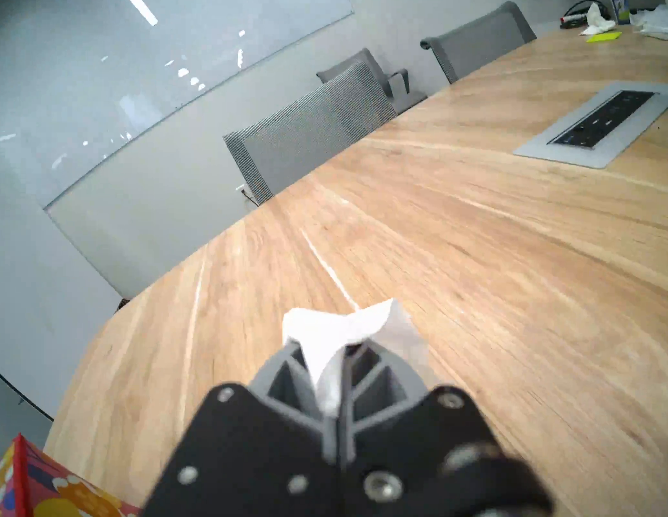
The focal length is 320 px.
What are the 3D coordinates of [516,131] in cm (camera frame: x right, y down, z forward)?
(25.7, -17.9, 41.1)

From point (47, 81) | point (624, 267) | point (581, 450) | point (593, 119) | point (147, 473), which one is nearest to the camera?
point (581, 450)

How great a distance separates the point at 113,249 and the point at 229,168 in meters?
1.100

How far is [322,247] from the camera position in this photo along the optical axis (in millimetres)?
418

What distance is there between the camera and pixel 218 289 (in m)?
0.478

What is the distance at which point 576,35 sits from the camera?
69.7 cm

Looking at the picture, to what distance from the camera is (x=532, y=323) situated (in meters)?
0.192

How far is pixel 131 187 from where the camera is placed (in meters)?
2.155

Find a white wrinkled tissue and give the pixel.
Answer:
(322, 328)

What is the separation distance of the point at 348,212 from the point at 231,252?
0.833ft

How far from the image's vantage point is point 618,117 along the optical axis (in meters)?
0.309

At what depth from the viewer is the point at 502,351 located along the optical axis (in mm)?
189

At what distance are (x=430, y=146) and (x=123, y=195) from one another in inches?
93.92

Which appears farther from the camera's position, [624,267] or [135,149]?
[135,149]

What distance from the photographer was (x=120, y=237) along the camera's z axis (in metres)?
2.261

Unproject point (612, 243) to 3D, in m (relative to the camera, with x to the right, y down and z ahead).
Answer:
(0.203, -0.010, 0.201)

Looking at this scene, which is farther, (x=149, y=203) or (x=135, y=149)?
(x=149, y=203)

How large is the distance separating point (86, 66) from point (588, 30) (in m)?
2.712
